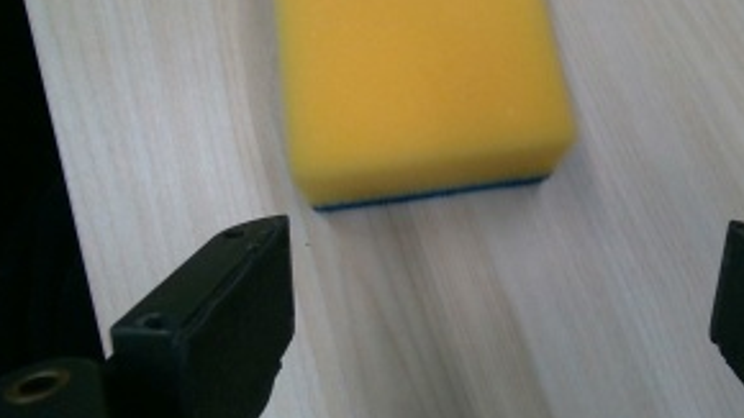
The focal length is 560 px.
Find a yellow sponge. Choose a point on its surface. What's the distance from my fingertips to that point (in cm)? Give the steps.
Where the fingertips would meet: at (492, 237), depth ~ 11.2 cm
Yellow sponge: at (427, 101), depth ~ 13.6 cm
Forward = object depth - fingertip depth = 13.6 - 11.2 = 2.4 cm
Right of the fingertips ~ -1.4 cm
Down from the fingertips ~ -3.2 cm
Distance = sqrt(forward**2 + right**2 + down**2) = sqrt(2.4**2 + (-1.4)**2 + (-3.2)**2) = 4.2 cm
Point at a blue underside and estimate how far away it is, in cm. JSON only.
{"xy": [529, 180], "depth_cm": 16.1}
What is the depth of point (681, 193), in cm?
17.1
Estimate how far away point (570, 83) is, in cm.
17.8
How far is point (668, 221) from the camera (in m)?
0.169
